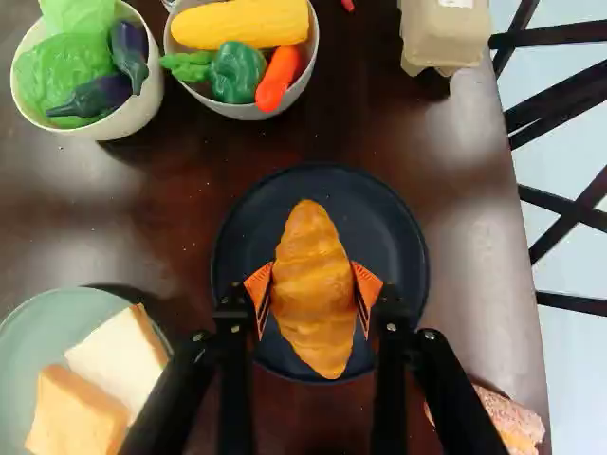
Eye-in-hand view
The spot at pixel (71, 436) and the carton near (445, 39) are 608 millimeters apart.
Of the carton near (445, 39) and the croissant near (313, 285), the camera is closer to the croissant.
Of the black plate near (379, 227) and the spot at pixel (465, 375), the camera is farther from the black plate near (379, 227).
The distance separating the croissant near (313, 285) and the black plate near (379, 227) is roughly 160 millimeters.
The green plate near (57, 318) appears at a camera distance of 263 millimeters.
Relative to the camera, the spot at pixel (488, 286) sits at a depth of 285 millimeters.
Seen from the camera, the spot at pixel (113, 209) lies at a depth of 285 millimeters.
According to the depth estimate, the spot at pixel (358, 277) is 169 millimeters from the camera.
